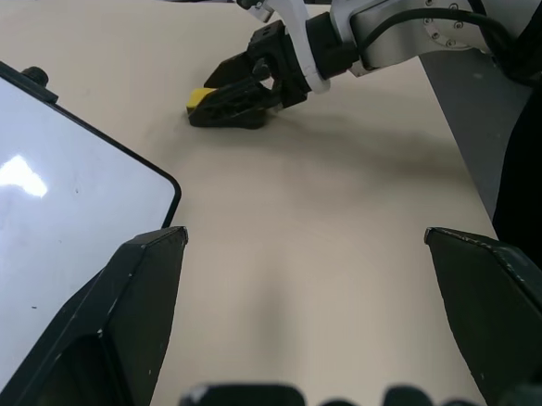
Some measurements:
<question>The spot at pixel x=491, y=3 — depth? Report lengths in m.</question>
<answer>0.227 m</answer>
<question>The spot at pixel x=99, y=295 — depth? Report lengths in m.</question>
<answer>0.064 m</answer>
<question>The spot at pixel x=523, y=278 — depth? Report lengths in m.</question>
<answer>0.065 m</answer>
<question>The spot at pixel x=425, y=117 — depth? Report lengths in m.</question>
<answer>0.361 m</answer>
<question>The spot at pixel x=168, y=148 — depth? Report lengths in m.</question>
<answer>0.312 m</answer>
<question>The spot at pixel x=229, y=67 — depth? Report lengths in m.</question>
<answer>0.321 m</answer>
